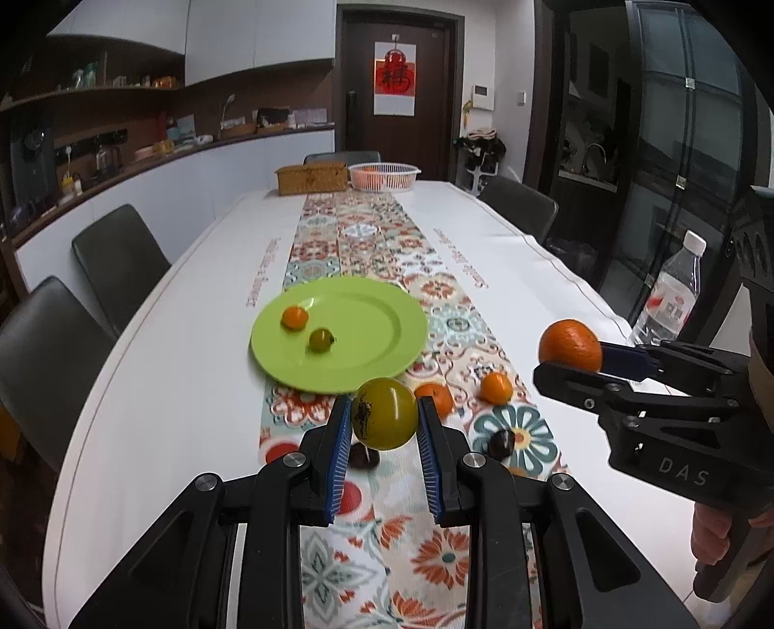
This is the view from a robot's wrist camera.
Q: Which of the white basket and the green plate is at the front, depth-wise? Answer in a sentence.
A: It's the green plate.
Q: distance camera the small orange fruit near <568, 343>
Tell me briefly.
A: Roughly 13.1 cm from the viewpoint.
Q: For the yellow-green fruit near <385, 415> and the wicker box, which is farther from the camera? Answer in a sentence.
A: It's the wicker box.
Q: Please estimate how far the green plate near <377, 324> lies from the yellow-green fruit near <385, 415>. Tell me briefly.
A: Looks like 28.6 cm.
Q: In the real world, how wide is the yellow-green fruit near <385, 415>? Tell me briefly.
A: Probably around 2.5 cm.
